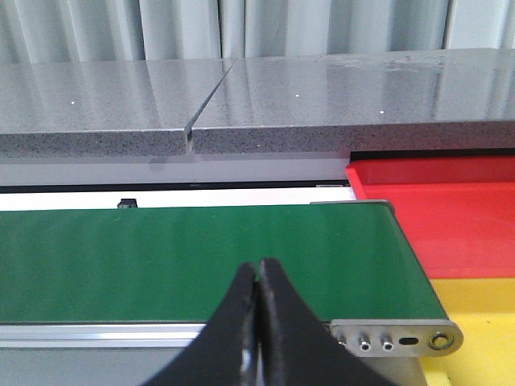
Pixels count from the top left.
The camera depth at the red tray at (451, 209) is 0.494 m.
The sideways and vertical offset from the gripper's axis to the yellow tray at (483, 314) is 0.187 m right and 0.149 m down.
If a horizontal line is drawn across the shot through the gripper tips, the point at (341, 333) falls below it.
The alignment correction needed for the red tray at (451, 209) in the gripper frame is 0.237 m right and 0.132 m down.
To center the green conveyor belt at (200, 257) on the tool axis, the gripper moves 0.048 m left and 0.096 m down.
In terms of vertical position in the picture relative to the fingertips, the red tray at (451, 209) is further up.
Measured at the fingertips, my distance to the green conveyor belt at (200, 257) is 0.208 m.
